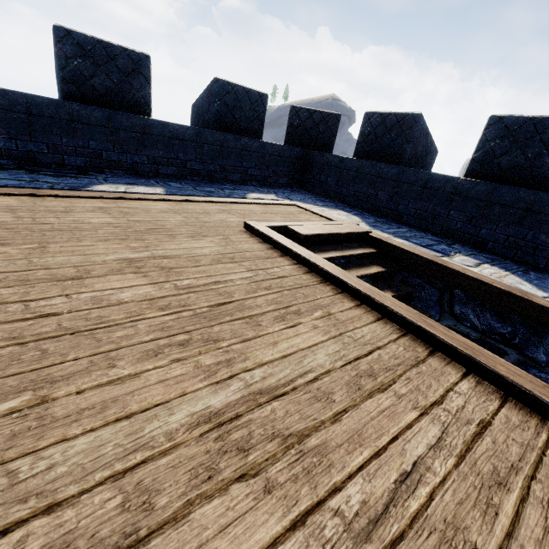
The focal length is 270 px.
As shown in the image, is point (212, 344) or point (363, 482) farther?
point (212, 344)

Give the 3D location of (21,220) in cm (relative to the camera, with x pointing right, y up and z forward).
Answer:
(-219, 46, 238)

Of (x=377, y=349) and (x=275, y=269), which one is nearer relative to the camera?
(x=377, y=349)

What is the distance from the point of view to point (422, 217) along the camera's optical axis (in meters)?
5.16

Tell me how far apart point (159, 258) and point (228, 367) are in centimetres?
127

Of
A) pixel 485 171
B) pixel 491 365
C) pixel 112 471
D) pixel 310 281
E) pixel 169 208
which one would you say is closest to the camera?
pixel 112 471

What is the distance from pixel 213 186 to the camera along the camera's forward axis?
5.61m

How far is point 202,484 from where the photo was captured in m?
0.83

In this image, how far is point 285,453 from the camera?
3.15 ft

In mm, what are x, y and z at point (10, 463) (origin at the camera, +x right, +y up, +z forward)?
(-764, -548, 795)

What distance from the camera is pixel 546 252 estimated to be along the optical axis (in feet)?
12.7

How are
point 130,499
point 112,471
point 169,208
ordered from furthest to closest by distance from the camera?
point 169,208
point 112,471
point 130,499

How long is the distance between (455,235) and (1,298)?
5.70 metres

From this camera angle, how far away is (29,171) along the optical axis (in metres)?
4.01

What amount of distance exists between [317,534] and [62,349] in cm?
120

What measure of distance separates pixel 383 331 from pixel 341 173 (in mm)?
5504

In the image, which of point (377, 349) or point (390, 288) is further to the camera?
point (390, 288)

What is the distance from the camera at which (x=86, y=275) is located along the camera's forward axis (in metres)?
1.78

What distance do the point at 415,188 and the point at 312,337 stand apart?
15.7 feet

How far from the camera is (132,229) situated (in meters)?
2.65

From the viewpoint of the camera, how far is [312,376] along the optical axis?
133 cm

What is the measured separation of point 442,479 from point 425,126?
20.5 ft

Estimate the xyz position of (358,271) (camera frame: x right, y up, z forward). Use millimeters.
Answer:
(1043, 37, 3424)
